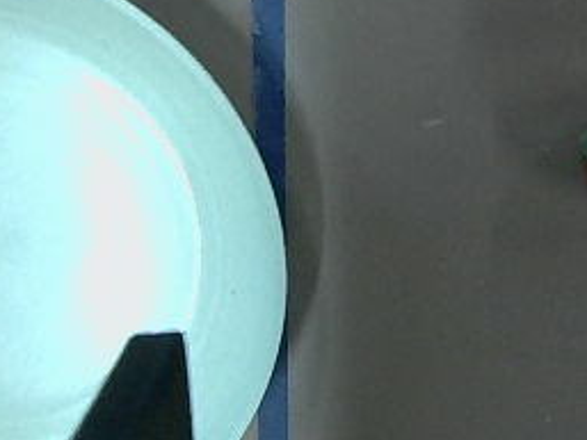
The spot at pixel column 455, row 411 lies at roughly 35.1 centimetres from the camera.
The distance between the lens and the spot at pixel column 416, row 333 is 34.3 centimetres.
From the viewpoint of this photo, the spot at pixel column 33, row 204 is 33.7 centimetres away.
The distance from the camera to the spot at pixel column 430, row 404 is 35.1 centimetres.
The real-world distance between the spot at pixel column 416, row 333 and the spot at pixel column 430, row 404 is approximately 2.5 centimetres.
